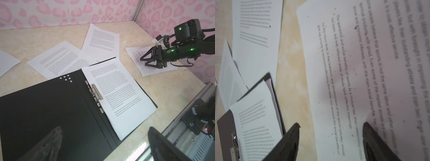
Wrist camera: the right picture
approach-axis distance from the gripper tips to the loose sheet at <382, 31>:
0.03 m
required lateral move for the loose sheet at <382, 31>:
right
